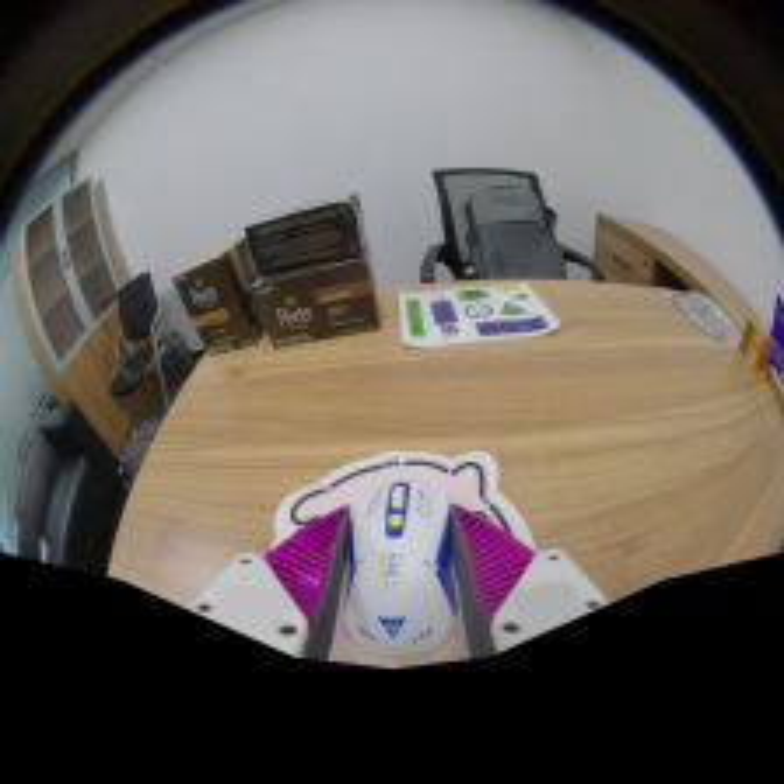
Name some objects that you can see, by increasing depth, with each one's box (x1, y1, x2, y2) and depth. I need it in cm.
1. brown cardboard box: [256, 256, 378, 346]; 36.0 cm
2. brown cardboard box: [182, 238, 259, 298]; 36.0 cm
3. brown cardboard box: [172, 245, 262, 354]; 36.4 cm
4. white sticker sheet: [399, 284, 560, 346]; 38.7 cm
5. wooden drawer cabinet: [595, 224, 654, 287]; 84.4 cm
6. black chair: [420, 168, 606, 284]; 86.2 cm

